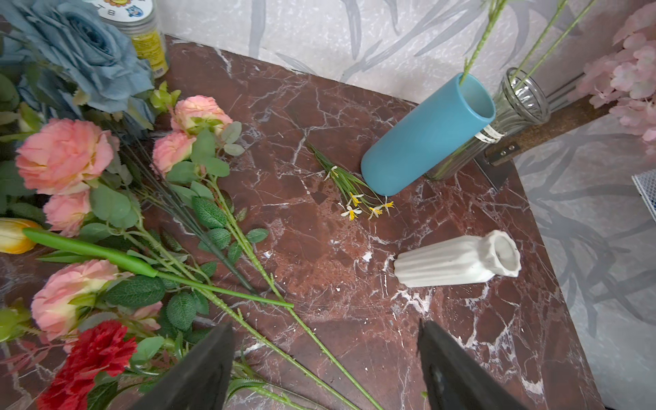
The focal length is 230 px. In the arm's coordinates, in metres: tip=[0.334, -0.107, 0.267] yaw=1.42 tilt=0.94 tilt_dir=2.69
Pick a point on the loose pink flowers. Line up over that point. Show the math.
Loose pink flowers: at (64, 156)
Where the gripper would land: (255, 317)
Gap right in the picture ~ -0.189 m
Gap up in the picture ~ 0.123 m
Picture right, in the arm's axes = (cos(yaw), sin(yaw)) = (cos(1.42), sin(1.42)) = (0.150, 0.989)
Picture up, in the arm's axes = (-sin(yaw), cos(yaw)) = (-0.989, 0.150)
Move = gap right * picture right + gap up * picture up = -0.189 * (0.150, 0.989) + 0.123 * (-0.989, 0.150) = (-0.150, -0.168) m
New position = tip + move = (0.334, -0.107) + (-0.150, -0.168) = (0.184, -0.275) m
Distance to move = sqrt((-0.150)**2 + (-0.168)**2) = 0.225 m
Already lined up (within 0.02 m)? 0.225 >= 0.02, so no
